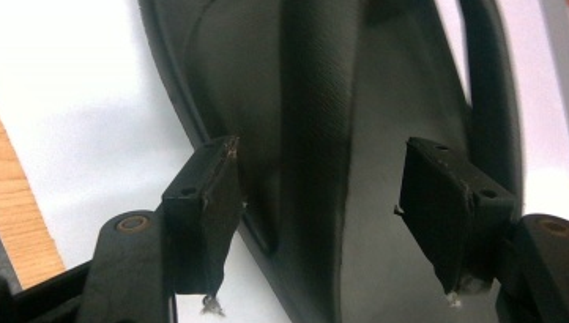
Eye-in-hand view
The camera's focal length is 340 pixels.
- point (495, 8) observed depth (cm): 15.5
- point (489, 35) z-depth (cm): 15.7
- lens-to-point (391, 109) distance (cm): 15.2
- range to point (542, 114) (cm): 16.8
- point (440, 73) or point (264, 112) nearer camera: point (264, 112)
